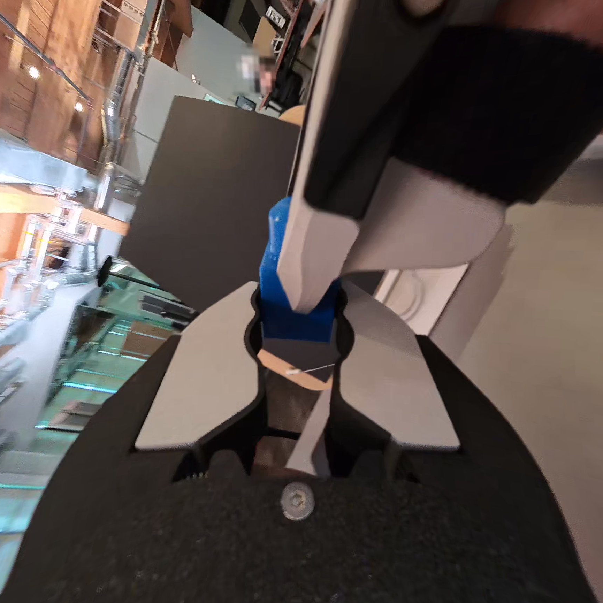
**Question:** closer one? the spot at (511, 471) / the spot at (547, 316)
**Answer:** The spot at (511, 471).

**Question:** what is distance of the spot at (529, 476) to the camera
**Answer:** 55 mm.

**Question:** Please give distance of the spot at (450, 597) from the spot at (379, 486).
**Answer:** 16 mm.

